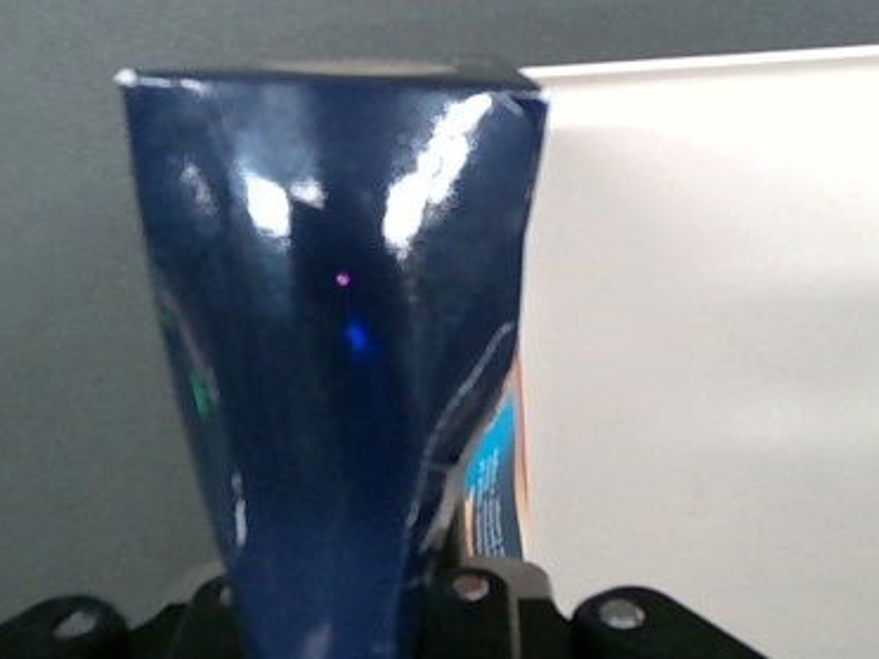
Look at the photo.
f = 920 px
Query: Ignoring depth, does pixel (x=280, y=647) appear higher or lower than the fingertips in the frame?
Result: lower
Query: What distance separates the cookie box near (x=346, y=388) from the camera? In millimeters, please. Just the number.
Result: 90
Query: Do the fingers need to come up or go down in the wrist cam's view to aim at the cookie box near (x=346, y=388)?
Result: up
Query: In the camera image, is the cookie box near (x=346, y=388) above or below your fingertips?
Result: above
